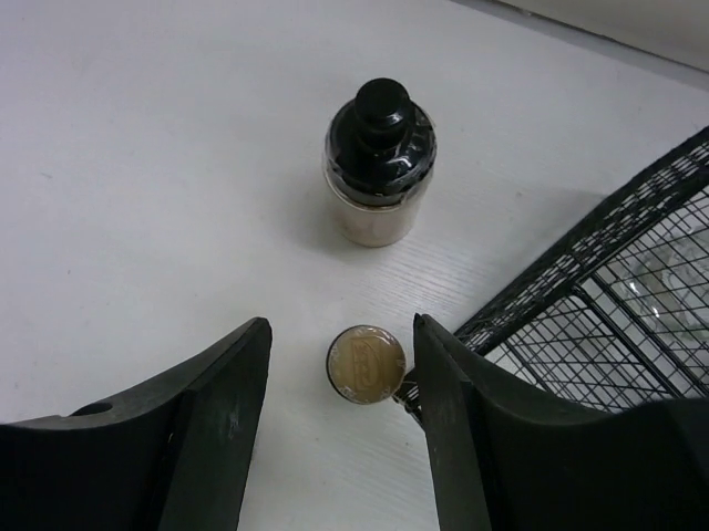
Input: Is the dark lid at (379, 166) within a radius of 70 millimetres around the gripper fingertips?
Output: no
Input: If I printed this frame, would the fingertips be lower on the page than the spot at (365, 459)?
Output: no
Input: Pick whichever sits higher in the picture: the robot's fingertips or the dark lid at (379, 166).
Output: the dark lid at (379, 166)
